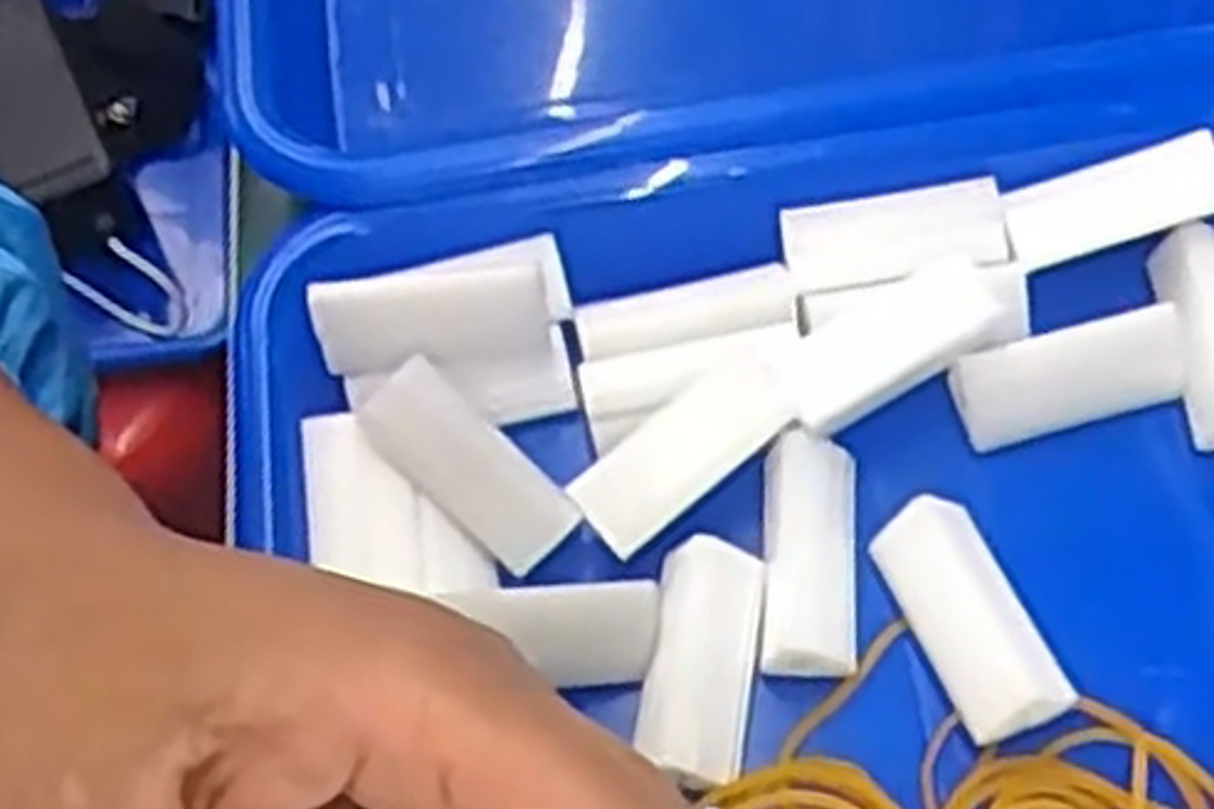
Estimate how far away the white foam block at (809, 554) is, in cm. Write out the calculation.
Endpoints: (807, 432), (807, 678)
Actual size ~ 4.8 cm
Size in the image = 678 - 432 = 246 px
Focal length ~ 1660 px
Depth = focal length * actual size / size in the image = 1660 * 4.8 / 246 = 32.4 cm
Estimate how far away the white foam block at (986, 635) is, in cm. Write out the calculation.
Endpoints: (900, 508), (1034, 728)
Actual size ~ 4.9 cm
Size in the image = sqrt((1034 - 900)**2 + (728 - 508)**2) = 258 px
Depth = focal length * actual size / size in the image = 1660 * 4.9 / 258 = 31.5 cm
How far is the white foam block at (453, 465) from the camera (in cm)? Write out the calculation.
Endpoints: (379, 384), (554, 550)
Actual size ~ 4.7 cm
Size in the image = sqrt((554 - 379)**2 + (550 - 384)**2) = 241 px
Depth = focal length * actual size / size in the image = 1660 * 4.7 / 241 = 32.4 cm
